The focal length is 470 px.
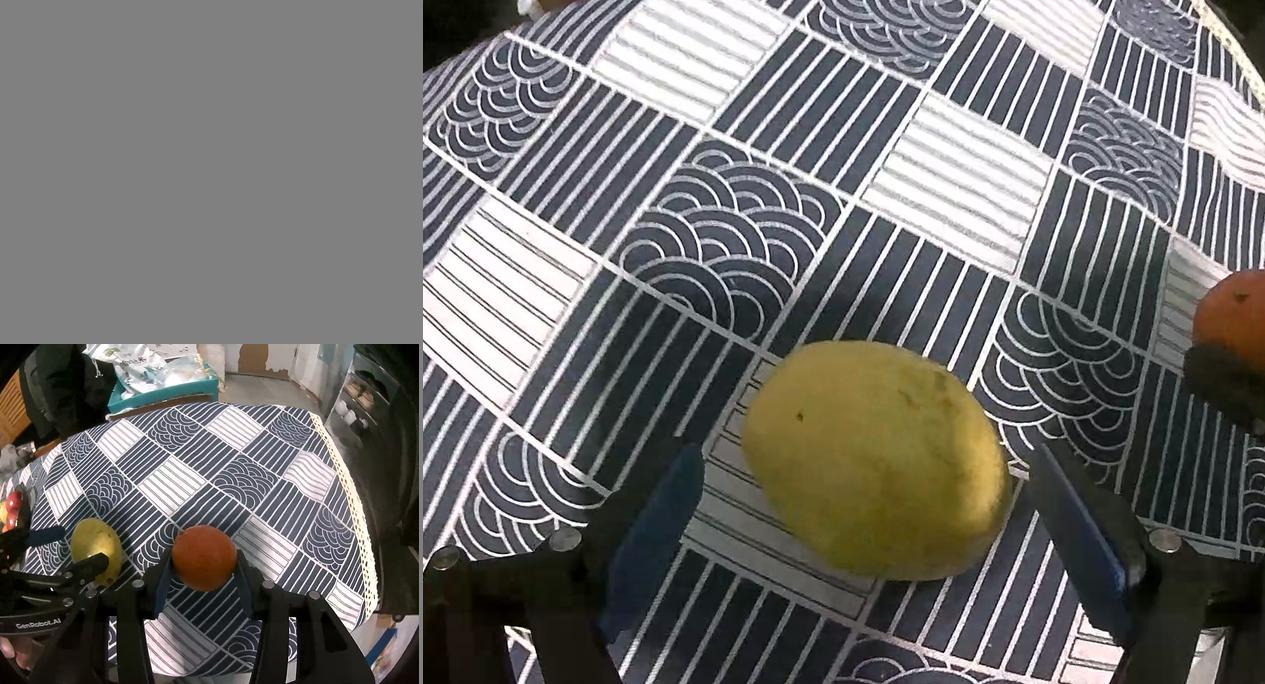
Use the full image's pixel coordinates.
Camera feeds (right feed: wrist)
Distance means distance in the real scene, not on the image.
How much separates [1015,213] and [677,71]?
0.168 metres

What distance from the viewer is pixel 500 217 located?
0.158 meters

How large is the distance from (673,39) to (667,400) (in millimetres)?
165

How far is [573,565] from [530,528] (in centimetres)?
9.7

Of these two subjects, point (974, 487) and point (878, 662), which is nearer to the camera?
point (974, 487)

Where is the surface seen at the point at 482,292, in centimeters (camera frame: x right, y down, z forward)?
(-14.7, -1.8, 14.9)

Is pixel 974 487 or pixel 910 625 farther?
pixel 910 625

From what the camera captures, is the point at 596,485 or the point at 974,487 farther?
the point at 596,485

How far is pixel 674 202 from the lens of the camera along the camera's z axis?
0.572ft

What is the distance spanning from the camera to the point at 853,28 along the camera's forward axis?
0.642ft

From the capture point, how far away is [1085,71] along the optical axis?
212 millimetres

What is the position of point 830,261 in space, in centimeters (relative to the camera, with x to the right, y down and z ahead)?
(-0.5, -3.0, 17.8)

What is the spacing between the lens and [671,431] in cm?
15.5

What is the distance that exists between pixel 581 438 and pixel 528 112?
0.154m

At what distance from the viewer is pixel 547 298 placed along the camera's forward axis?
156 mm

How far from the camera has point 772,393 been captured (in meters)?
0.118

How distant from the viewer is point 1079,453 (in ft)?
0.533
